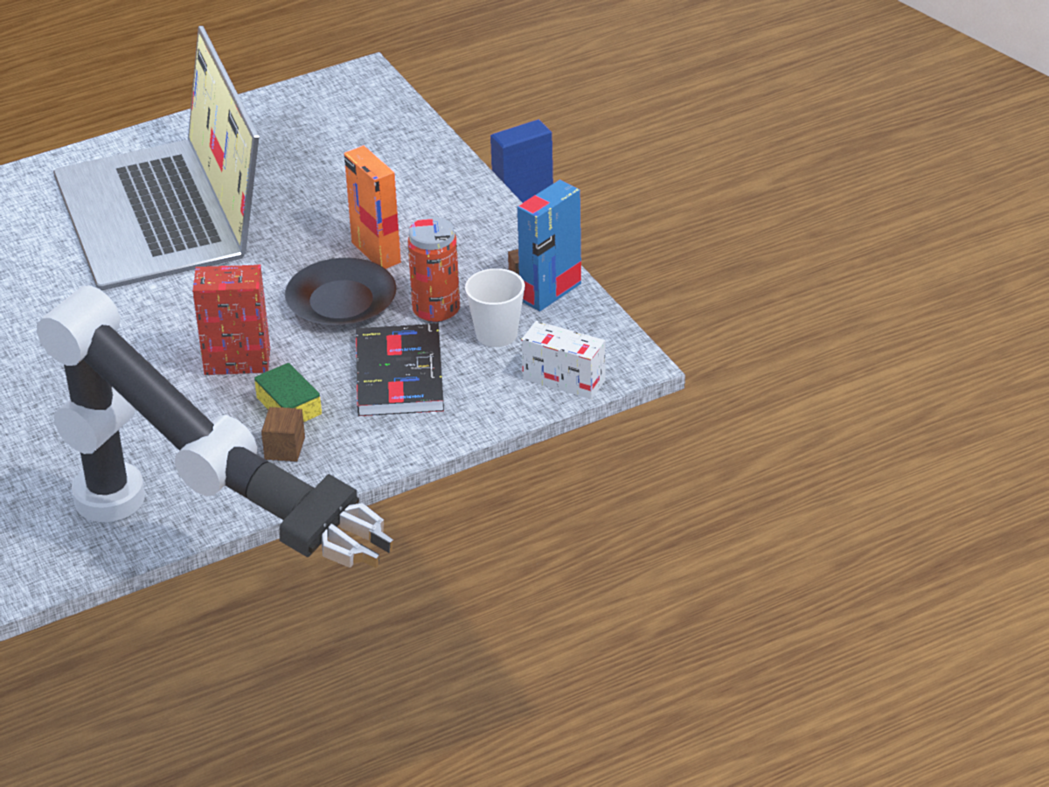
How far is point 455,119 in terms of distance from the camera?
232.06 inches

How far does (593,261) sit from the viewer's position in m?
5.442

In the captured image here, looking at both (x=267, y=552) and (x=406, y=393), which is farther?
(x=267, y=552)

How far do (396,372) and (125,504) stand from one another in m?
0.460

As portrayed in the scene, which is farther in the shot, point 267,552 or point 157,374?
point 267,552

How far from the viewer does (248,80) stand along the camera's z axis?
605.3 cm

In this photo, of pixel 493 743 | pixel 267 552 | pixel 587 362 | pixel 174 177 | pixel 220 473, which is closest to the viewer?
pixel 220 473

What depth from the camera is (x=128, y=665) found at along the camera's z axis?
178.28 inches

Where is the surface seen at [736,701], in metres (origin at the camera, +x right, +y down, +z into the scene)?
(0.376, 0.547, 4.418)

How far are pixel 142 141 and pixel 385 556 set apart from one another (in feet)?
3.281

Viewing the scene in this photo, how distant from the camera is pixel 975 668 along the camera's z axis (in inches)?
175.81

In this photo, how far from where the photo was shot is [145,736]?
439.1 cm

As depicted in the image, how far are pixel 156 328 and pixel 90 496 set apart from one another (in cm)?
42.2

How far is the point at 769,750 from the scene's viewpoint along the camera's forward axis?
4.326 meters

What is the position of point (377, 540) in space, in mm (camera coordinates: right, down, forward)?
(-189, 189, 3198)

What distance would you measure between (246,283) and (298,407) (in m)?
0.195

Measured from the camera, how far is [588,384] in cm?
359.5
